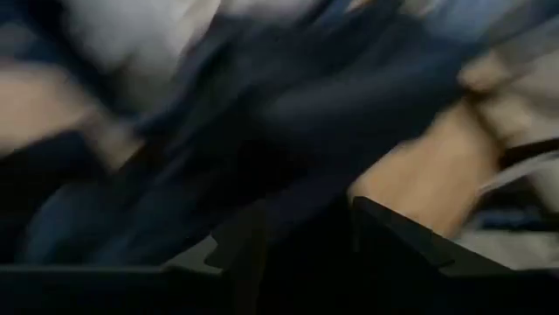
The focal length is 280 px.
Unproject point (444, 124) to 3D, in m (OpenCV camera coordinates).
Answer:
(0.400, -0.087, 0.691)

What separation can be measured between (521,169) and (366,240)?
2.600 ft

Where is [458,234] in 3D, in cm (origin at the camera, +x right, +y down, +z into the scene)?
(41.6, 17.6, 66.1)

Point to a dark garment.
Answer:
(348, 114)

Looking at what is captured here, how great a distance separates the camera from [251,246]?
0.248 feet

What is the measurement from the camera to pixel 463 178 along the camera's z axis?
69.2cm

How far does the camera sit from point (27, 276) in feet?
0.115

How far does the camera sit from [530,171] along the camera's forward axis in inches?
25.94

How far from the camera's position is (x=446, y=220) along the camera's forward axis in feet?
2.122

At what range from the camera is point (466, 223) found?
68.9cm

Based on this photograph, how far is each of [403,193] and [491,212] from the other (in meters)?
0.334

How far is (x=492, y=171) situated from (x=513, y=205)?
0.409 ft

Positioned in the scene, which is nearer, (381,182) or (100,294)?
(100,294)

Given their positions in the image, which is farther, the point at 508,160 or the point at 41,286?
the point at 508,160

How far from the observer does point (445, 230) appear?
2.099ft

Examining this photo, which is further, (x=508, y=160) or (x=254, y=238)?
(x=508, y=160)

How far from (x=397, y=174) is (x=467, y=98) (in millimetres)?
348

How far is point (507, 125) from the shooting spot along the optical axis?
76.0 centimetres
